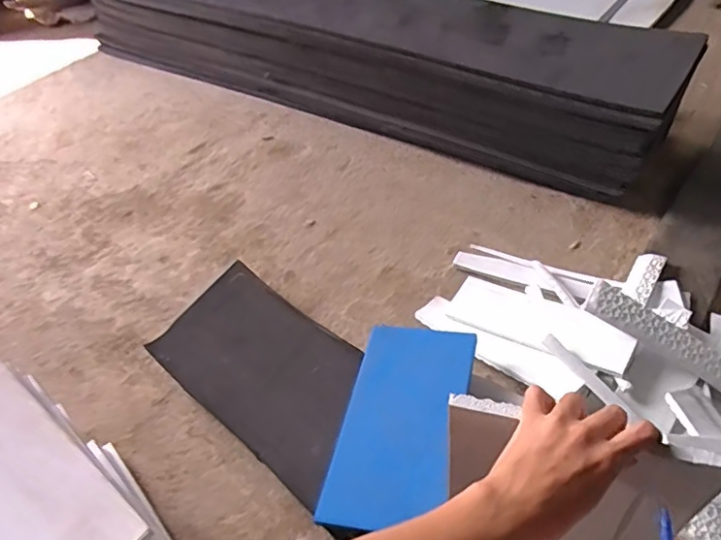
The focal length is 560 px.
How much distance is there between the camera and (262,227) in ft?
3.622

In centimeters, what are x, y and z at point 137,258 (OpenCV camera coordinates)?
(-41.4, -2.3, 107.6)

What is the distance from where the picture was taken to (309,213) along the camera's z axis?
112.5 cm

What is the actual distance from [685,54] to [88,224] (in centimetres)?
113.3

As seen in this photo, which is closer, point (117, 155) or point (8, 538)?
point (8, 538)

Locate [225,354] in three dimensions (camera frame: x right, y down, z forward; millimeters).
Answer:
(-196, 122, 839)

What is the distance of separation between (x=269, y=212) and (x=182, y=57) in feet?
2.210

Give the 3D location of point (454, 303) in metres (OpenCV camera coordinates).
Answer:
(0.154, 0.055, 0.913)

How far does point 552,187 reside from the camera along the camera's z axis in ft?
3.610

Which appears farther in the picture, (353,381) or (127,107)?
(127,107)

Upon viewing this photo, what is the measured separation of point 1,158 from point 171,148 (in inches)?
15.94

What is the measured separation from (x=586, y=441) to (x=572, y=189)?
813mm

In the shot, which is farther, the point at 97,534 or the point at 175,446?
the point at 175,446

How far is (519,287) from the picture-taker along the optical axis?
0.898 meters

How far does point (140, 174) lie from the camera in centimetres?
124.9

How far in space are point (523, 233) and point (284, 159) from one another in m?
0.546

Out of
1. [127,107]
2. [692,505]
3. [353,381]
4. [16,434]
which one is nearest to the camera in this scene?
[692,505]

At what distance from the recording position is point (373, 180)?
1.169 meters

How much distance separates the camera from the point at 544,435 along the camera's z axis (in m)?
0.380

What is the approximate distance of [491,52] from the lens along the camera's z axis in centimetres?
106.3

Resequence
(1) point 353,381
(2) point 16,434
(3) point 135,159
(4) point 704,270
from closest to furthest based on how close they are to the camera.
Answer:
(2) point 16,434, (1) point 353,381, (4) point 704,270, (3) point 135,159

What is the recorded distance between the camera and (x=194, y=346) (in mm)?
855

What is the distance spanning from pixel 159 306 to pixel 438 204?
542 mm
